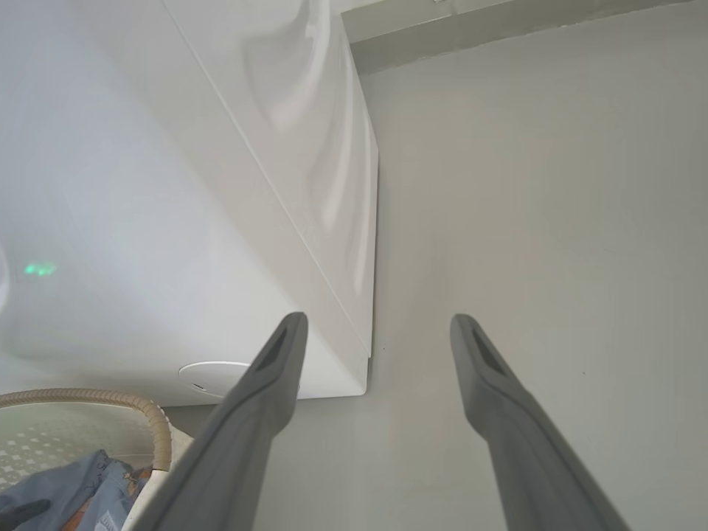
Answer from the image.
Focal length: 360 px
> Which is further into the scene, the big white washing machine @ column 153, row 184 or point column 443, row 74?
It would be point column 443, row 74.
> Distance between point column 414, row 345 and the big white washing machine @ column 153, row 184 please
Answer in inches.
About 12.8 in.
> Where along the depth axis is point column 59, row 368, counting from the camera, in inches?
Maybe 13.1 in.
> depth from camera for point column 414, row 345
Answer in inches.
16.4 in, roughly.
